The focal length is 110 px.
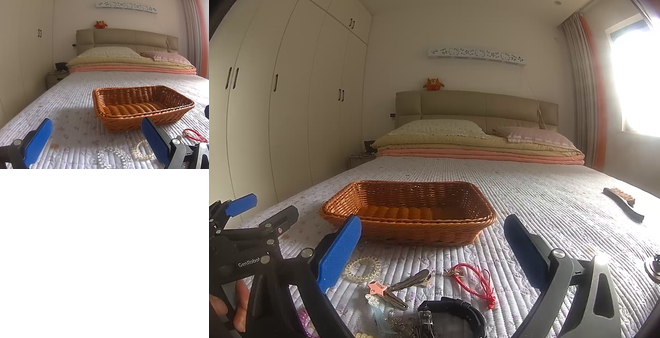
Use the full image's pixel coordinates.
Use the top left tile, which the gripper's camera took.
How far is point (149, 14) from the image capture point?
1.68m

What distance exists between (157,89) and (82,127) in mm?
305

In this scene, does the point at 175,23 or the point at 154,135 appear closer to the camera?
the point at 154,135

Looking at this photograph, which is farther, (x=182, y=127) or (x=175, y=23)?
(x=175, y=23)

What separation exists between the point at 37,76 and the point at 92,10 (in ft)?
4.87

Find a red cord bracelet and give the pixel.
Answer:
(194, 134)

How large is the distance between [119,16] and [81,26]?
2.303 feet

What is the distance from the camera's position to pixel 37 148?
0.07 meters

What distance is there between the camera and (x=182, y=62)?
48.16 inches

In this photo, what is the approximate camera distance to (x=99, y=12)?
1677mm

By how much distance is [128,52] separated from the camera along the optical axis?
3.990ft

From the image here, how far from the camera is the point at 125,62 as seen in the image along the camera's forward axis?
3.895ft

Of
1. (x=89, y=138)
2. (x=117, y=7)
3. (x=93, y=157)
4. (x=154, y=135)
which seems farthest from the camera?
(x=117, y=7)

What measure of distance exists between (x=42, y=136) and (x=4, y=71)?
44.52 inches

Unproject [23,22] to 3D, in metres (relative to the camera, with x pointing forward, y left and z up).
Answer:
(0.907, 0.957, 0.766)

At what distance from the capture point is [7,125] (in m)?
0.22

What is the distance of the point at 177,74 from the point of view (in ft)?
3.77

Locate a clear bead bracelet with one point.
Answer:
(113, 159)

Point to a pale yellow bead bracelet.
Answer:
(142, 150)

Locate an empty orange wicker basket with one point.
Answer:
(142, 105)

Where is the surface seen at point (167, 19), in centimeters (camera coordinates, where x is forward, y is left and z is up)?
(168.1, -130.6, 132.4)
